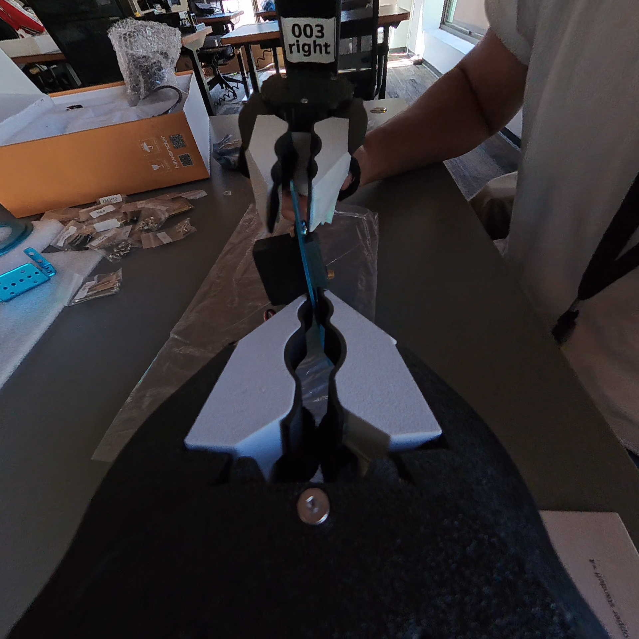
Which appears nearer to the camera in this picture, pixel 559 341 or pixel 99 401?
pixel 99 401

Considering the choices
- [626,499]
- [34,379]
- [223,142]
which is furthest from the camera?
[223,142]

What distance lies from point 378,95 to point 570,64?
2590 millimetres

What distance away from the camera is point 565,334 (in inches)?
9.48

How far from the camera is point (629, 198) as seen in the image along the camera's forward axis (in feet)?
0.510

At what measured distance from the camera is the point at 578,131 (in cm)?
17.9

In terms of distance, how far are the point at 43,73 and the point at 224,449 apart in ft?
13.120

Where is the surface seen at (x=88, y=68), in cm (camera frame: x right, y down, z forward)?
(-142.7, -155.0, 165.7)

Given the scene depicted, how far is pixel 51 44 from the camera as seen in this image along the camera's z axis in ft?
6.188

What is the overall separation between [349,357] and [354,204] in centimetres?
30.3

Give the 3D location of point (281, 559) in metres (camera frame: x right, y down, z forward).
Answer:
(-0.006, 0.039, 0.043)

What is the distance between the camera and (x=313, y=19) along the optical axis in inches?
7.34

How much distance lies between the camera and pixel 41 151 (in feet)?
1.131

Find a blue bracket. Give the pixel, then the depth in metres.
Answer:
(20, 280), 0.274 metres

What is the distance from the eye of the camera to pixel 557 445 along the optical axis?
161mm

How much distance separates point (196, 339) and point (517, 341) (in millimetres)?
260

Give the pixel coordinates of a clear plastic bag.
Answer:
(214,311)

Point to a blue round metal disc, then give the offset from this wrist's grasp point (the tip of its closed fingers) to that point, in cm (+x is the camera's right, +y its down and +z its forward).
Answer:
(308, 277), offset (-0.6, -0.6, -2.4)

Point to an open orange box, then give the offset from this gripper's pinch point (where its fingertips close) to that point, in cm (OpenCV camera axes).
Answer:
(104,162), offset (-29.8, -20.3, 21.9)

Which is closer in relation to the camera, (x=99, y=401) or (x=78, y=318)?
(x=99, y=401)

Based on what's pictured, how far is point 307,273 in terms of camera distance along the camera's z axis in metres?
0.131
